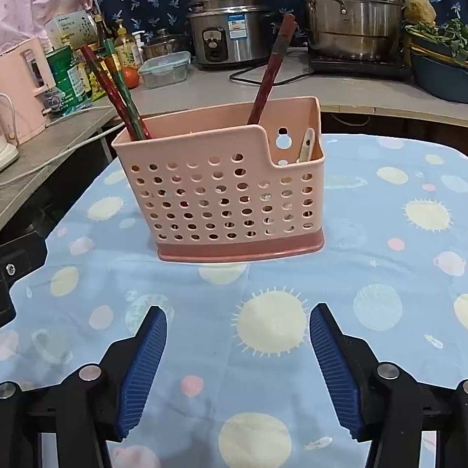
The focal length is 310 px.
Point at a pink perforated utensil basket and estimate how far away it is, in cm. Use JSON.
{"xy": [215, 184], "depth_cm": 26.4}
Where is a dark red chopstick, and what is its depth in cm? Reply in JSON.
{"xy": [286, 28], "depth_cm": 21.3}
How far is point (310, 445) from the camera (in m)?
0.181
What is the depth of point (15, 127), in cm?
50.5
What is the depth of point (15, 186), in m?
0.419
